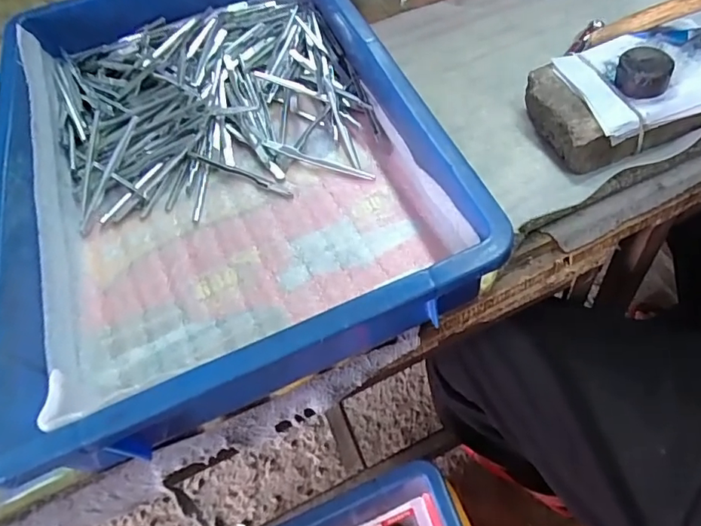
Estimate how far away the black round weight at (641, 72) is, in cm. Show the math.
Endpoints: (615, 72), (673, 72)
Actual size ≈ 4.4 cm
Size in the image = 673 − 615 = 58 px
Focal length ≈ 520 px
Depth = focal length × actual size ÷ size in the image = 520 × 4.4 ÷ 58 = 39.4 cm
